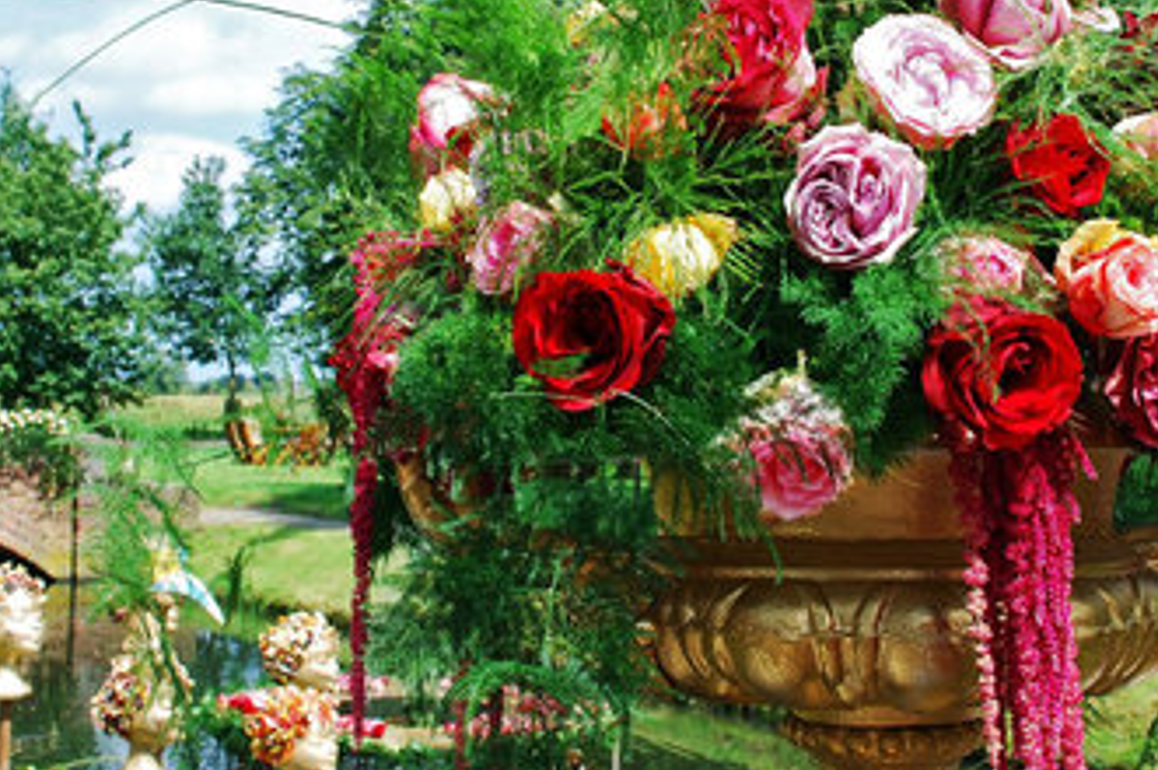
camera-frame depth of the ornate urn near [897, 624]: 117cm.
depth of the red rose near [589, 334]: 108cm.
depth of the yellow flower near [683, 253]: 110cm.
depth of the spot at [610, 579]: 121cm.
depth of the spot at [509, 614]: 121cm.
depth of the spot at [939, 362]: 107cm.
